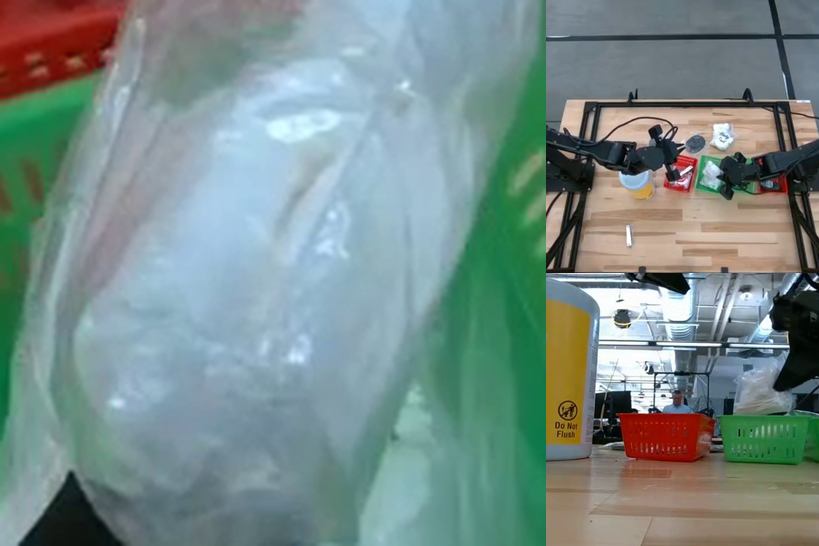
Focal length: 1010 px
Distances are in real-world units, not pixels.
From the point at 243,296 to the point at 407,159 it is 0.9 inches.
The white packet located at 277,283 appears at a camera distance of 3.5 inches.
The estimated depth of the point at 255,383 from the camera is 3.3 inches.
Judging by eye, the point at 327,32 is 4.0 inches from the camera.
The photo places the point at 302,274 at a depth of 3.5 inches.
The range from the camera to the point at 355,165 is 3.7 inches.
The range from the camera to the point at 311,308 is 3.5 inches.
